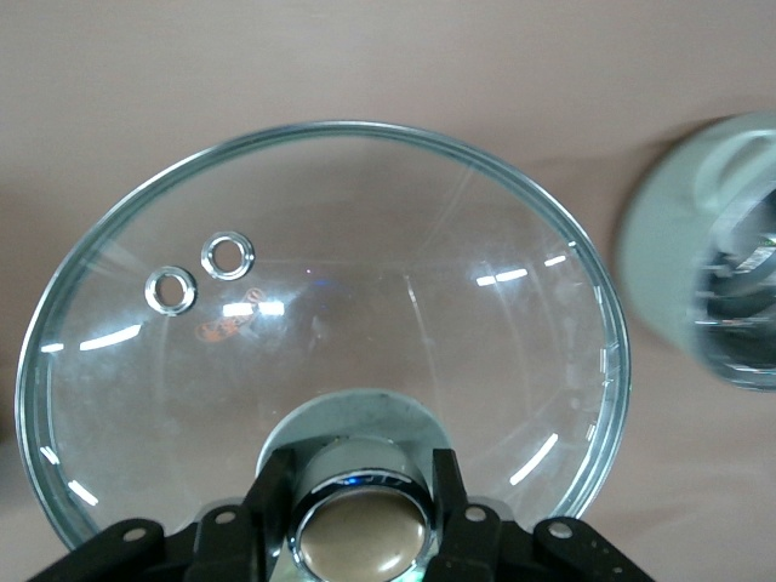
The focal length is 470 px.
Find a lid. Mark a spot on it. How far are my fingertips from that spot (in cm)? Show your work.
Where the fingertips would meet: pixel (362, 473), depth: about 16.4 cm
Lid: pixel (300, 263), depth: about 18.8 cm
Ahead = object depth - fingertip depth = 18.8 - 16.4 = 2.4 cm
Right of the fingertips: about -2.6 cm
Down from the fingertips: about -7.5 cm
Distance = sqrt(ahead^2 + right^2 + down^2) = sqrt(2.4^2 + (-2.6)^2 + (-7.5)^2) = 8.3 cm
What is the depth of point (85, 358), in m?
0.180
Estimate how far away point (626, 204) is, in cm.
48.7
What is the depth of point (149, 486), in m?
0.199
